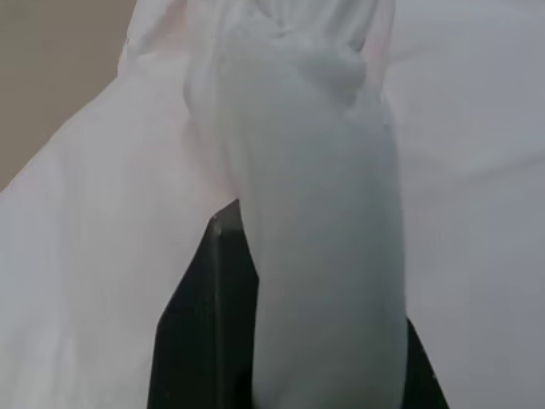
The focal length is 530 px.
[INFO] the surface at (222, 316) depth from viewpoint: 6.3 centimeters
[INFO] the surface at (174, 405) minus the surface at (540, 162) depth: -16.3 centimeters
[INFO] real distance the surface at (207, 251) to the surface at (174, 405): 2.0 centimeters
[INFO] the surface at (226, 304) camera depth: 6.4 centimeters
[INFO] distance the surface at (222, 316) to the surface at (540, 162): 19.6 centimeters
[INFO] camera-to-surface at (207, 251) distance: 6.9 centimeters
